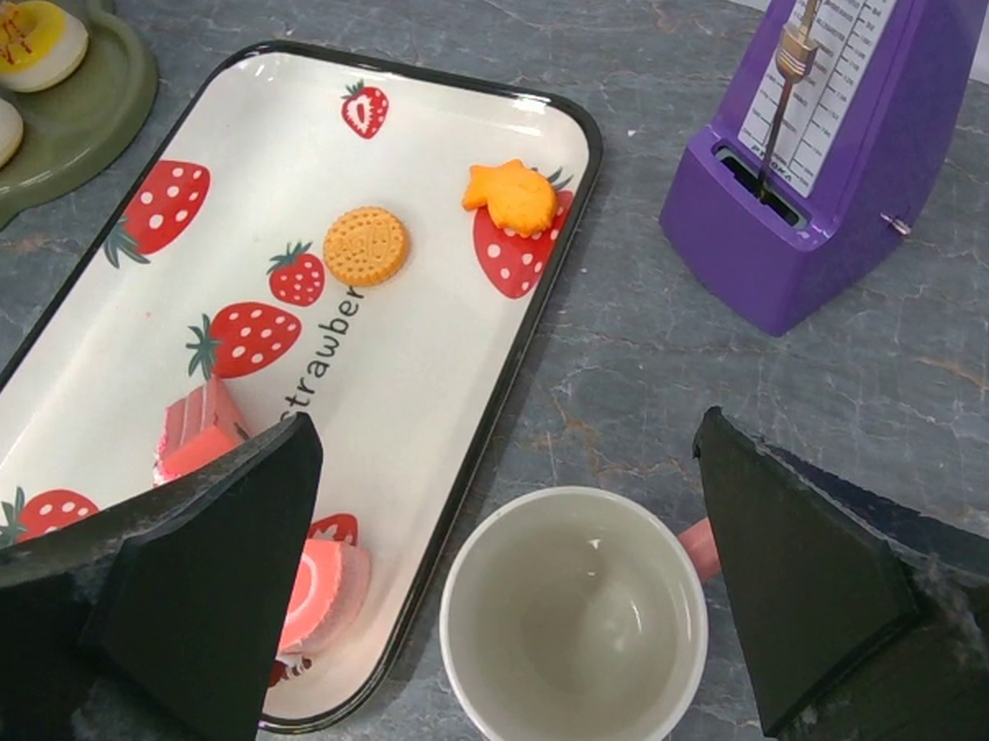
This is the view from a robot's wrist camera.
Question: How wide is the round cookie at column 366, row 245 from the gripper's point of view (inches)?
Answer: Approximately 2.0 inches

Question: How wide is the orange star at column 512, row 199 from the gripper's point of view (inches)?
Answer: Approximately 1.4 inches

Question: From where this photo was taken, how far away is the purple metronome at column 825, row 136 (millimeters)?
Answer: Approximately 275 millimeters

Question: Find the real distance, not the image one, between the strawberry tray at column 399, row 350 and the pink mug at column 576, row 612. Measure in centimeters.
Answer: Approximately 16.3 centimeters

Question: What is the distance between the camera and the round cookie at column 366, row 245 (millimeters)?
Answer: Approximately 391 millimeters

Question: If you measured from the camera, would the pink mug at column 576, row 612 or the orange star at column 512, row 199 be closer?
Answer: The pink mug

